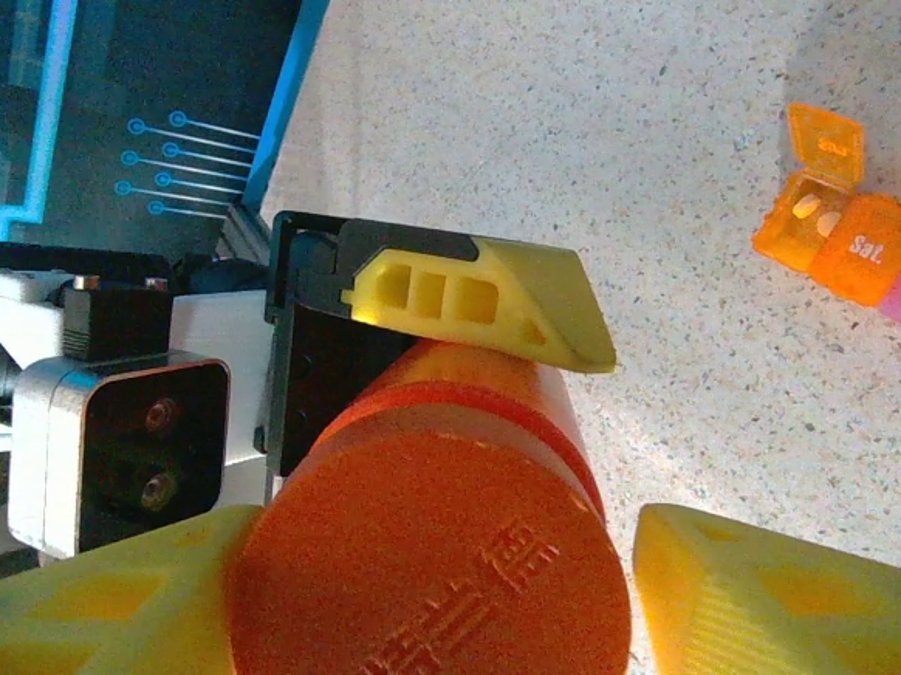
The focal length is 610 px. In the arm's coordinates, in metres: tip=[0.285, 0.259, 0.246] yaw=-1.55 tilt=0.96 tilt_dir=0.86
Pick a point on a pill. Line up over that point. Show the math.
Pill: at (804, 209)
Where the gripper would land: (452, 534)
Error right in the image ≈ -0.010 m (measured parallel to the ground, though from here the point appears right of the landing spot)
Error up in the image ≈ 0.095 m
Image right, in the arm's axes = (cos(yaw), sin(yaw)) = (cos(-1.55), sin(-1.55)) = (0.021, -1.000)
Image up, in the arm's axes = (-sin(yaw), cos(yaw)) = (1.000, 0.021)
Move = error right × image right + error up × image up = -0.010 × (0.021, -1.000) + 0.095 × (1.000, 0.021) = (0.095, 0.012) m
New position = tip + move = (0.285, 0.259) + (0.095, 0.012) = (0.380, 0.271) m
Distance to move = √(0.095² + 0.012²) = 0.096 m
Already lined up (within 0.02 m)? 0.096 ≥ 0.02, so no
